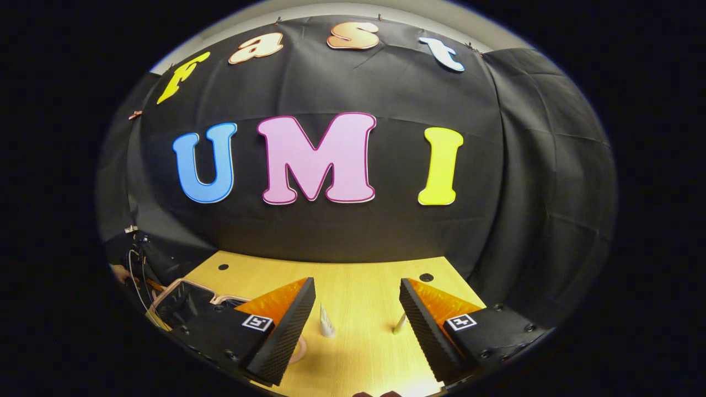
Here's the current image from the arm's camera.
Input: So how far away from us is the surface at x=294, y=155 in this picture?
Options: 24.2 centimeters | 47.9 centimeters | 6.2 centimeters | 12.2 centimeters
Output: 47.9 centimeters
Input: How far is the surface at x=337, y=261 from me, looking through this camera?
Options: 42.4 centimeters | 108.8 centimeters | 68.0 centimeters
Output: 68.0 centimeters
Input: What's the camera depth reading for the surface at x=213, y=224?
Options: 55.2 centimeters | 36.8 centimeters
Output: 55.2 centimeters
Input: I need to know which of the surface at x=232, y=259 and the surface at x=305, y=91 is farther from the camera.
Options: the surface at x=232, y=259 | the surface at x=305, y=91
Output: the surface at x=232, y=259
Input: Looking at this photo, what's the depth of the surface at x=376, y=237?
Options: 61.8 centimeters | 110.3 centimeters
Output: 61.8 centimeters
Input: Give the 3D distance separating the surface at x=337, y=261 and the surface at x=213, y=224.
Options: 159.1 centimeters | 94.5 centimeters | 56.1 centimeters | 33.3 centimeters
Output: 56.1 centimeters
